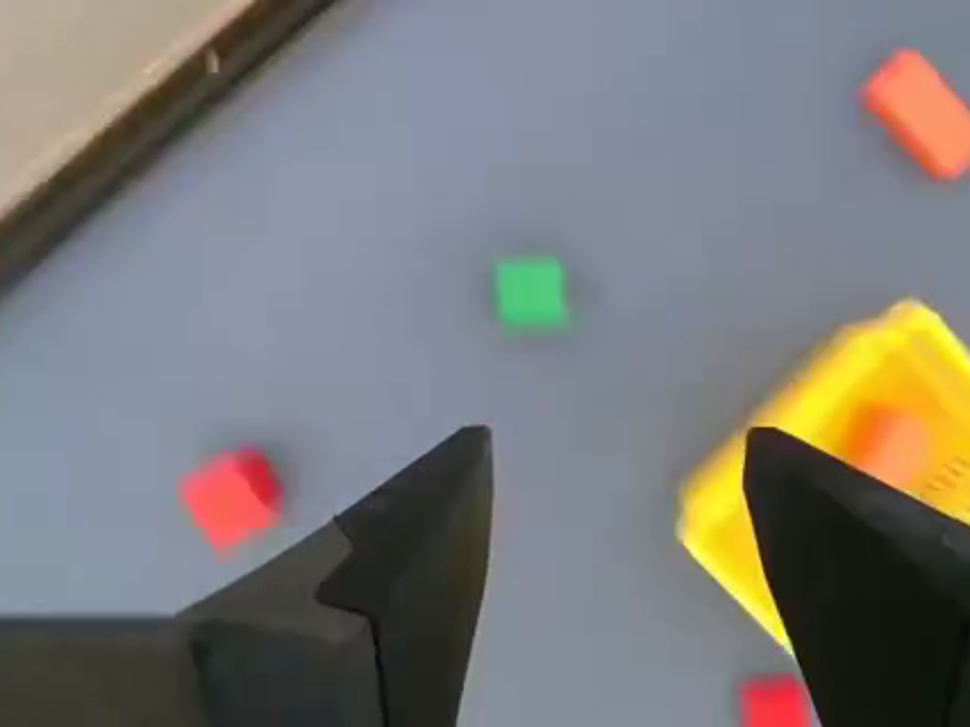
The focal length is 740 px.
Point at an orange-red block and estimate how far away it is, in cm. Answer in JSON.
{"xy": [912, 101], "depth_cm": 36.6}
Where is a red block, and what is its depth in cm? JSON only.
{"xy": [230, 491], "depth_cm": 32.8}
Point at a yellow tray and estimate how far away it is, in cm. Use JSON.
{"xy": [898, 362], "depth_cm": 38.1}
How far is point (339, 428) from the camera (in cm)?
35.9
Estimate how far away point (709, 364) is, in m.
0.379
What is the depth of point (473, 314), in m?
0.363
